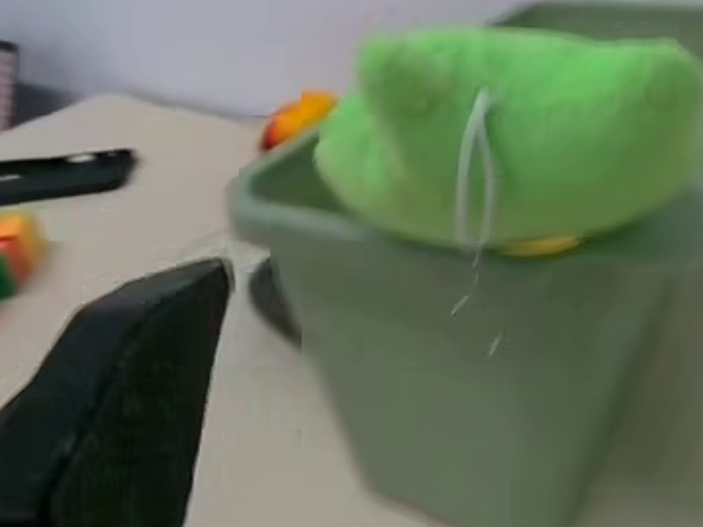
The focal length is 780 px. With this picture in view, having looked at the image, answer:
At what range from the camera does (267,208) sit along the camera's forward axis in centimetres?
25.5

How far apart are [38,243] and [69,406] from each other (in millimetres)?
553

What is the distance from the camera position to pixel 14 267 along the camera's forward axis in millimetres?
535

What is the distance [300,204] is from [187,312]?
0.196 meters

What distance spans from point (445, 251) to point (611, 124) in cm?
6.6

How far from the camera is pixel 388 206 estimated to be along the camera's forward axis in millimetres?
205

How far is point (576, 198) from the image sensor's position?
0.174 meters

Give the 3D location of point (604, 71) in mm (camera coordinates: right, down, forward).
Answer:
(57, -43, 165)

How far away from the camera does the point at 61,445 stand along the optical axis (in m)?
0.063

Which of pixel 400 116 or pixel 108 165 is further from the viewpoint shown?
pixel 108 165

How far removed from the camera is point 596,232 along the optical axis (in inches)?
7.68

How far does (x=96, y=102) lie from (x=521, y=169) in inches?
31.83

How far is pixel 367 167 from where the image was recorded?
20.2cm

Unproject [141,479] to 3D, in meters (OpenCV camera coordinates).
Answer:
(-0.019, 0.020, 0.074)

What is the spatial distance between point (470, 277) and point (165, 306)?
14.3 centimetres

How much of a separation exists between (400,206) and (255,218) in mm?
67

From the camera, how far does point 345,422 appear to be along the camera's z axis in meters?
0.317

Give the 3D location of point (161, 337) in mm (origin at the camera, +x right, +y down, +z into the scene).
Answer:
(-19, 7, 79)

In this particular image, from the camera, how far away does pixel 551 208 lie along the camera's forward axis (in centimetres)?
17.7
